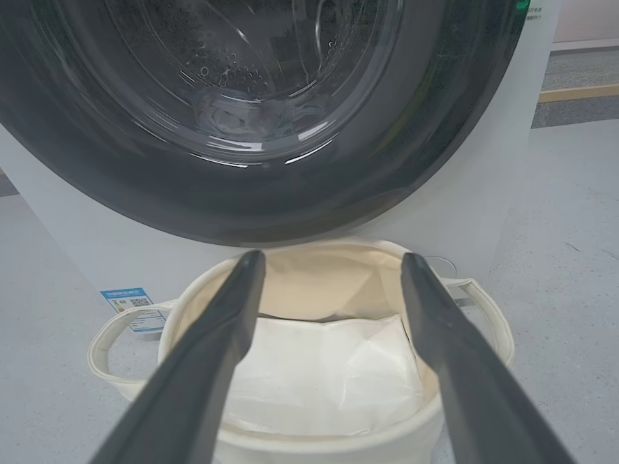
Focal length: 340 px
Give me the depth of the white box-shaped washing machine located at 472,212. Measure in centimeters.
43.9 cm
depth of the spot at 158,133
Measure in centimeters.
38.4 cm
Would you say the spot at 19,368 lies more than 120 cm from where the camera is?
no
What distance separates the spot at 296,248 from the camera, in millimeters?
463 mm
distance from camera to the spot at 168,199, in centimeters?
37.8 cm
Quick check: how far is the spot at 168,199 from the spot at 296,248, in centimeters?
16.8 cm
